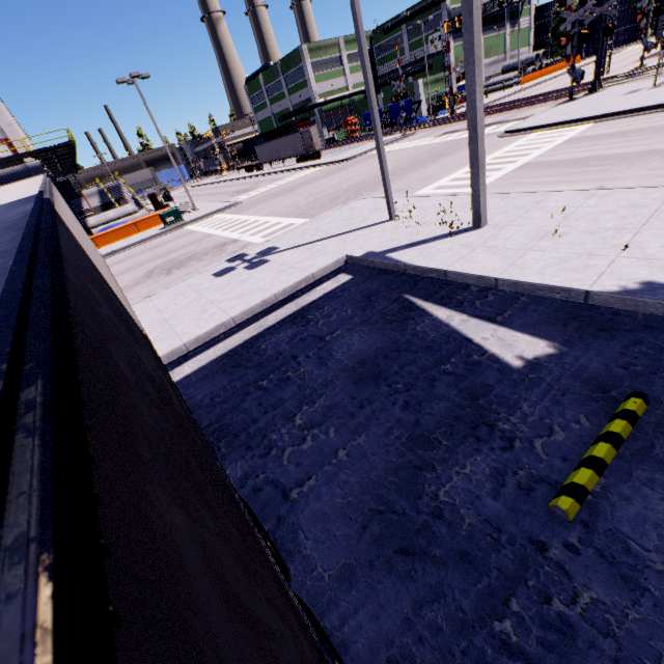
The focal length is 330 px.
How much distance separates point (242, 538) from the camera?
205 cm

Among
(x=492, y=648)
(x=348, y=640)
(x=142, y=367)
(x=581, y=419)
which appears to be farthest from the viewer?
(x=581, y=419)

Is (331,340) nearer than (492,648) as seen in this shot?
No

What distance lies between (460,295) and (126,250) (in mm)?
24225

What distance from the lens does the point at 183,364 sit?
7922mm

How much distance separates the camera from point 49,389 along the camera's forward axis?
0.71 m

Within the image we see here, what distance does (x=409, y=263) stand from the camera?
796cm

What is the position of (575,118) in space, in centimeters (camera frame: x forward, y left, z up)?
(1714, -1256, 1101)

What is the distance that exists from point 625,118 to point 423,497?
20.5m

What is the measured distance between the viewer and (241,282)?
10.2 metres

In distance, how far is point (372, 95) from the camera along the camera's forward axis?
9.41 meters

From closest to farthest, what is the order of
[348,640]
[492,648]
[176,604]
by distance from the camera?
[176,604] → [492,648] → [348,640]

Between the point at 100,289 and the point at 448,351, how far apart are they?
5393 mm

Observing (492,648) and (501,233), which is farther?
(501,233)

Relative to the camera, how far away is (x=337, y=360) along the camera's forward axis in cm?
672

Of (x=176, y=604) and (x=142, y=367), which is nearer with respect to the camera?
(x=176, y=604)

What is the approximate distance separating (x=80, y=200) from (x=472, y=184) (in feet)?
198

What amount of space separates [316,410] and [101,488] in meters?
5.19

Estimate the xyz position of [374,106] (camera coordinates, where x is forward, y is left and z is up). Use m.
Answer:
(9.52, -1.21, 6.47)

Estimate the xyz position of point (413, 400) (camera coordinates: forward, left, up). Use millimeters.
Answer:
(5445, -1336, -1132)

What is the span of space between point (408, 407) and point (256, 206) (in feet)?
72.7

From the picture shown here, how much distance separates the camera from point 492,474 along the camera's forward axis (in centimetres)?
421

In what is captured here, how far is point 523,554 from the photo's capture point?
349 centimetres
